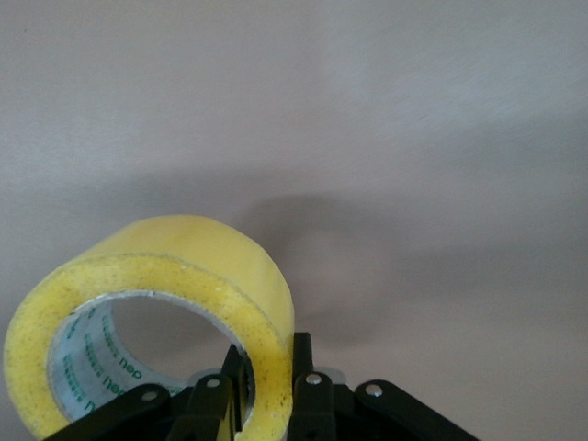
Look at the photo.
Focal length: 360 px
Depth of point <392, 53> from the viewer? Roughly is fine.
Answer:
23 centimeters.
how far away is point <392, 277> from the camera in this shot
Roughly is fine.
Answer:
26 centimeters.
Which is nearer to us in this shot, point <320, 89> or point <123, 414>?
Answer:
Point <123, 414>.
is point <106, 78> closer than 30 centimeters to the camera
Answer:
Yes.
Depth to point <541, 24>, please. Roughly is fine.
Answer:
22 centimeters.
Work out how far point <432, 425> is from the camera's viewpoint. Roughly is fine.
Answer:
9 centimeters.
